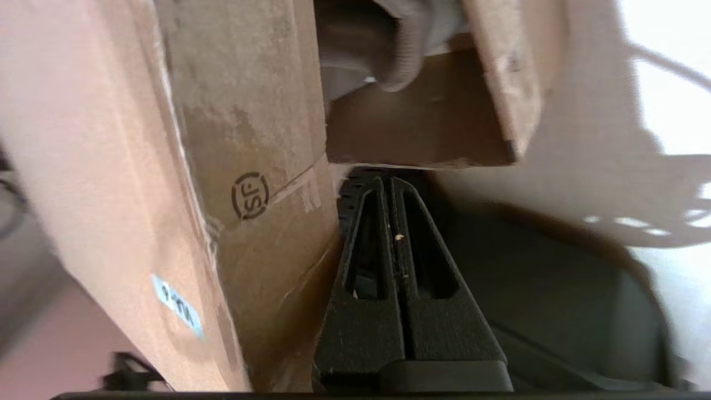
proximity winner point x=512, y=333 vs point x=576, y=208	Point x=512, y=333
nearer the camera, point x=622, y=186 or point x=626, y=266	Point x=622, y=186
Euclidean point x=626, y=266–point x=587, y=371	17 cm
estimated depth of point x=525, y=322	31 cm
viewer distance to point x=587, y=371	29 cm
